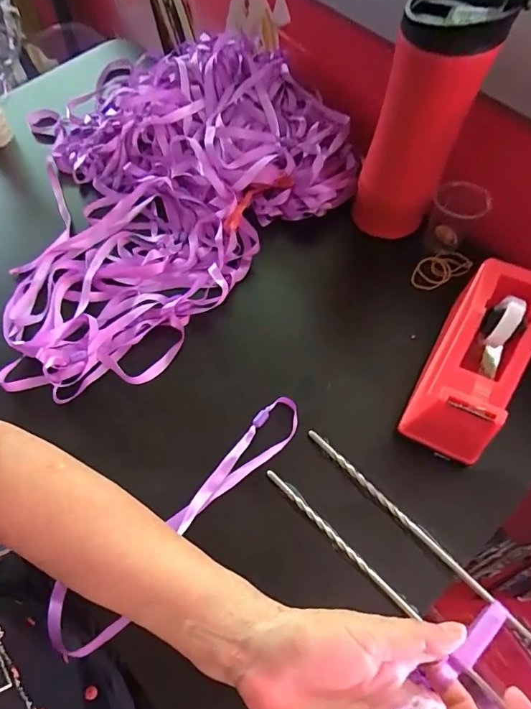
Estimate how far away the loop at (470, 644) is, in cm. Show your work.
Edges: (502, 605), (449, 679)
Physical span ~ 6.0 cm
Apparent span = sqrt((502 - 449)**2 + (679 - 605)**2) = 91 px
Focal length ~ 440 px
Distance = focal length * physical span / apparent span = 440 * 6.0 / 91 = 29.0 cm
